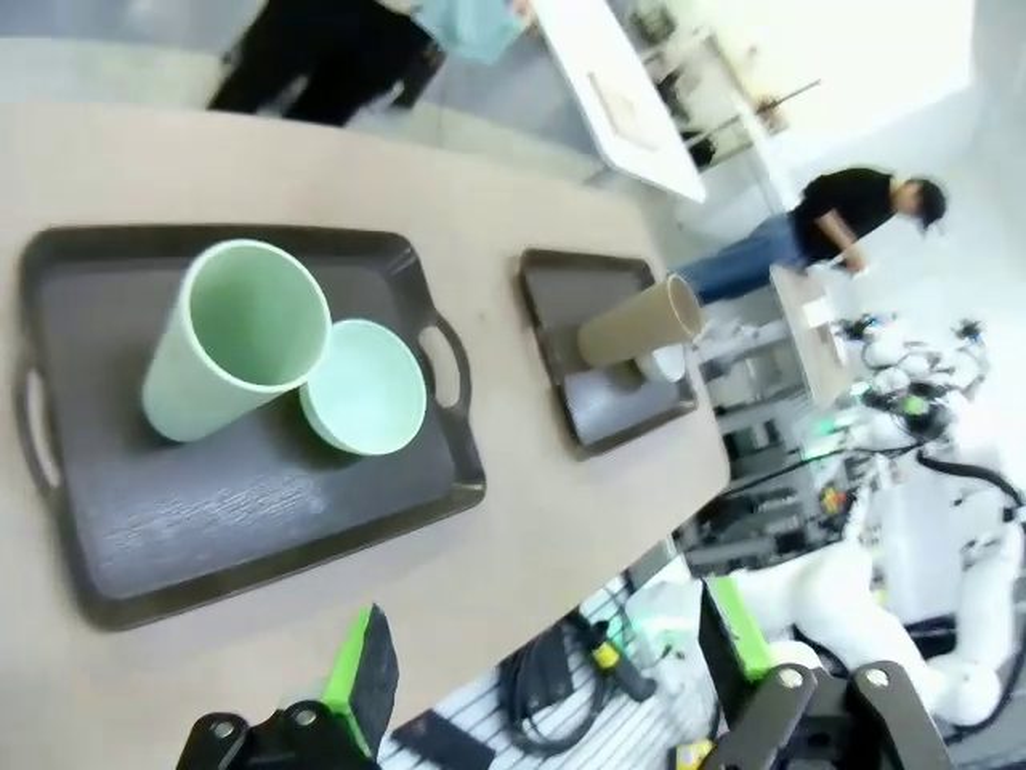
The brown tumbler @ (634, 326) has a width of 7.2 cm.
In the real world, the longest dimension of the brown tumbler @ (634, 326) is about 17.4 cm.
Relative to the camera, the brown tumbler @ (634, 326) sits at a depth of 73.2 cm.
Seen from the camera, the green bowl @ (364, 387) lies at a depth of 46.9 cm.
